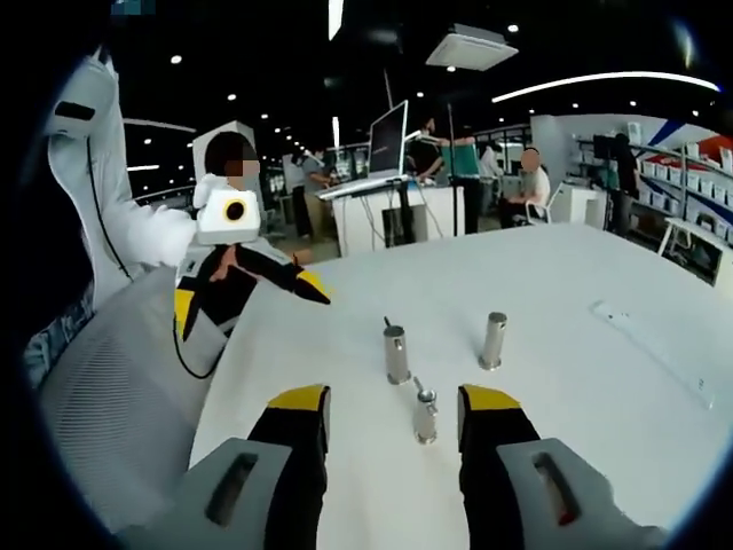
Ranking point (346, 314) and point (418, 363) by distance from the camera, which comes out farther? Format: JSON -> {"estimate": "point (346, 314)"}
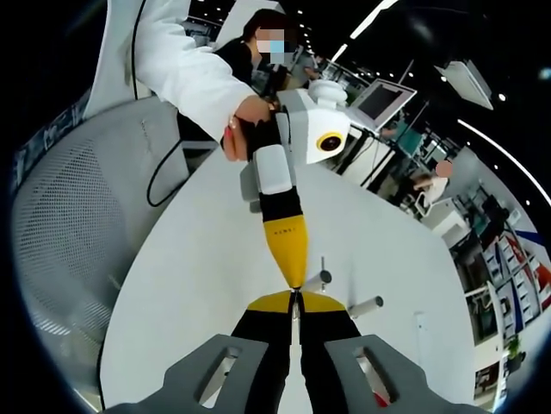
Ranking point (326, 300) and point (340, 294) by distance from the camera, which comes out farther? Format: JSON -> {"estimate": "point (340, 294)"}
